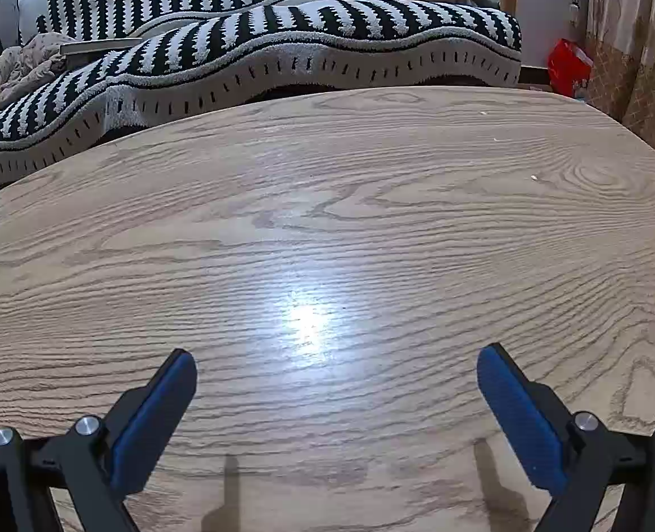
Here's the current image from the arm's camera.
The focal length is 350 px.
- nearer to lens (point x=362, y=72 / point x=130, y=436): point x=130, y=436
- depth separation point x=587, y=405 to point x=121, y=251: 3.7 in
- point x=278, y=64 depth from viewpoint: 25.0 in
- viewer distance to point x=250, y=153: 11.2 in
- depth to point x=207, y=454: 5.1 in
- point x=362, y=72 to point x=587, y=405 dist: 29.5 in
